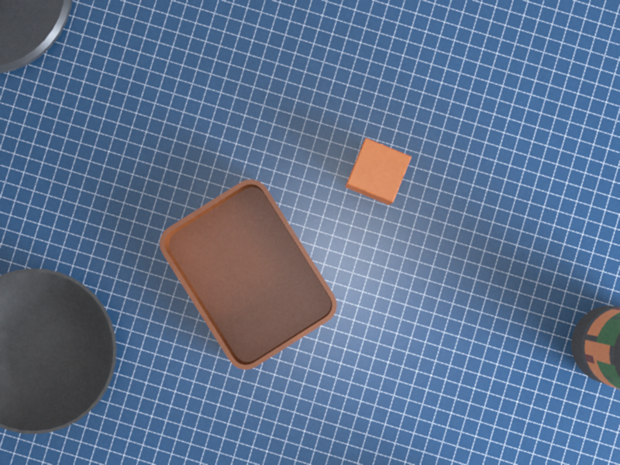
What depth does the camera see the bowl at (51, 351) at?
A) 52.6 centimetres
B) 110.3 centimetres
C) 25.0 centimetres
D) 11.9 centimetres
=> B
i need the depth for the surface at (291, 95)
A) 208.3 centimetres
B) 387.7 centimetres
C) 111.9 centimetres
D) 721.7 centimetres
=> C
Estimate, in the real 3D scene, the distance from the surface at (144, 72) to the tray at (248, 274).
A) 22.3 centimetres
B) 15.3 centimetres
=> A
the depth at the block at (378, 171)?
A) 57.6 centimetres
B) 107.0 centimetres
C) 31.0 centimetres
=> B
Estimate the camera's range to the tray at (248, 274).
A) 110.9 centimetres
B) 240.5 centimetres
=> A
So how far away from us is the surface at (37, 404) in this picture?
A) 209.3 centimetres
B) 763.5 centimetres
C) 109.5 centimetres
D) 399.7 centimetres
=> C
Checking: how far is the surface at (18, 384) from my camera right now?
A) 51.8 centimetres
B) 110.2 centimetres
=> B
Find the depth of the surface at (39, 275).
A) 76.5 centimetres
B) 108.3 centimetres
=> B
